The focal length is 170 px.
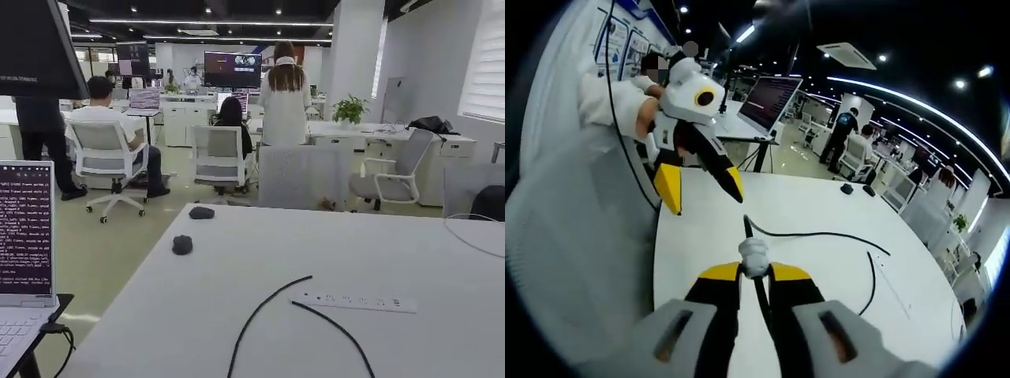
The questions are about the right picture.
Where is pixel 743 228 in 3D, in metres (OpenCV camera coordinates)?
(-0.034, 0.093, 0.395)

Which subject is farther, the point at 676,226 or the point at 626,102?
the point at 676,226

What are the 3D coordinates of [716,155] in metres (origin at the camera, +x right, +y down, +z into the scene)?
(-0.055, -0.047, 0.215)

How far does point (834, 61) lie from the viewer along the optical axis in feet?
9.869

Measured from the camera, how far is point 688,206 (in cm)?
40.3

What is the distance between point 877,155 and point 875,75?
2064 millimetres

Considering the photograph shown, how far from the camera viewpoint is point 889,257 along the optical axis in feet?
1.352

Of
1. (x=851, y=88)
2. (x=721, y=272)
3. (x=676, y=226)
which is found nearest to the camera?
(x=721, y=272)

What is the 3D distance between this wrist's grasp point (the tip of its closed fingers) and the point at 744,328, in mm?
180

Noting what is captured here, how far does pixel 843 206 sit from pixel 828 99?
6.143 m

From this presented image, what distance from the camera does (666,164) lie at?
0.159 metres

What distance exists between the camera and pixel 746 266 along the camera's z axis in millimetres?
111

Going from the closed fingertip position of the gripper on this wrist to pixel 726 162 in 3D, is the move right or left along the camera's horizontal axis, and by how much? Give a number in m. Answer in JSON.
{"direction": "left", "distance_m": 0.045}

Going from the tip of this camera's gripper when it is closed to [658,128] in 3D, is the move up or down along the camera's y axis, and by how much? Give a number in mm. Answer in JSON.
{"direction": "up", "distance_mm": 136}

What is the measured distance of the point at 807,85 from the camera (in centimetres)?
482.2

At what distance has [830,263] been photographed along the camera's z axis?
0.360 meters

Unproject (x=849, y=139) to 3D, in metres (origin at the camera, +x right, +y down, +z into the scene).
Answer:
(1.589, -0.882, 2.486)

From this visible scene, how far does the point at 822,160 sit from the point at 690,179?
3.627 metres

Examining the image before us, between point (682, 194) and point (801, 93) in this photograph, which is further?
point (801, 93)

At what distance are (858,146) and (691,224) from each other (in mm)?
2736

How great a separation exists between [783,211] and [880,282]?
1.233ft

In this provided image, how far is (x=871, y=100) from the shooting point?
4.361 meters

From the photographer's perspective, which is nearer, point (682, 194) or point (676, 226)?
point (676, 226)

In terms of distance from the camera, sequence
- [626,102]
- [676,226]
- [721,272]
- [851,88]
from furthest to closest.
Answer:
[851,88], [676,226], [626,102], [721,272]

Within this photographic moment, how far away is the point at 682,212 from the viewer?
37.6 centimetres

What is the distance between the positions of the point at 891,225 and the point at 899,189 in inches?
70.52

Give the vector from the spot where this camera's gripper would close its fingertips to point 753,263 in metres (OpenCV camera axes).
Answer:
(-0.007, -0.009, -0.014)
